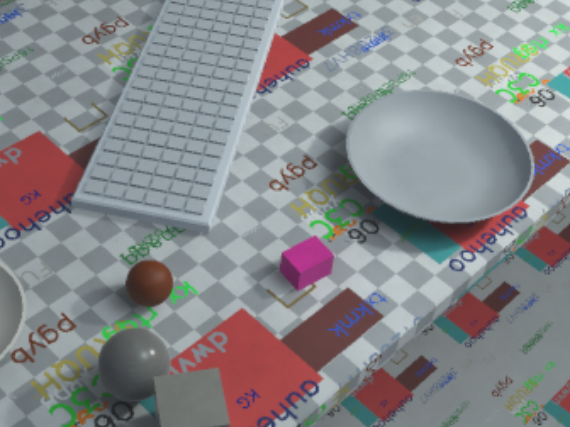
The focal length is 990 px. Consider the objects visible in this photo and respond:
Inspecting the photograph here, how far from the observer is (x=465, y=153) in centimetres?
100.0

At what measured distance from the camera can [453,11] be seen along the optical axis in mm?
1171

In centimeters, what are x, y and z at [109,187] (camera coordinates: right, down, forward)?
(-16.2, -2.4, 91.4)

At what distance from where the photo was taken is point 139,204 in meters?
0.907

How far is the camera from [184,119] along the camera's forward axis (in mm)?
984

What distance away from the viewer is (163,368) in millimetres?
760

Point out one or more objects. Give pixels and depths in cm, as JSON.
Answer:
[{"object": "ball", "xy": [150, 283], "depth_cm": 81.9}, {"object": "cube", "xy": [190, 417], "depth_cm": 72.2}, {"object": "keyboard", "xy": [189, 94], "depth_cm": 101.0}, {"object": "bowl", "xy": [440, 156], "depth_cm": 99.4}]

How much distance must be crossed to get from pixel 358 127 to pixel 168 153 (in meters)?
0.188

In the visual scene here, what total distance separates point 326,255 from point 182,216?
0.138 metres

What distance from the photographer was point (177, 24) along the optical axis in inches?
42.94

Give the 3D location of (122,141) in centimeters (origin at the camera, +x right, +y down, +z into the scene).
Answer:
(-15.6, -7.0, 95.6)

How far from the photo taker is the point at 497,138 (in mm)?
996

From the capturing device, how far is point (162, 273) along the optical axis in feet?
2.709
